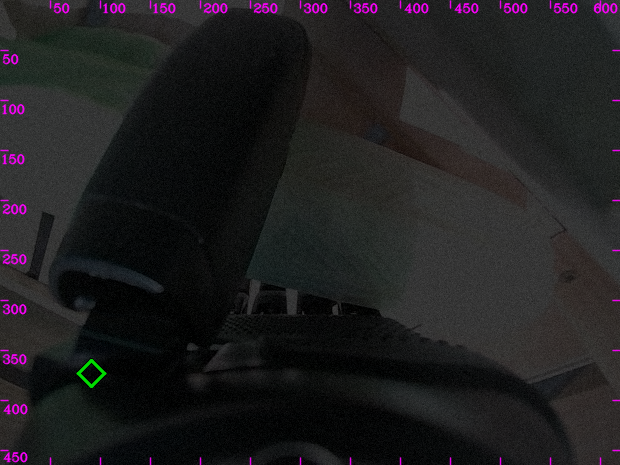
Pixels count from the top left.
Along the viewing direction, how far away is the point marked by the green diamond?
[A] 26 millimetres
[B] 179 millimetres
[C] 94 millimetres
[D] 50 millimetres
[D]
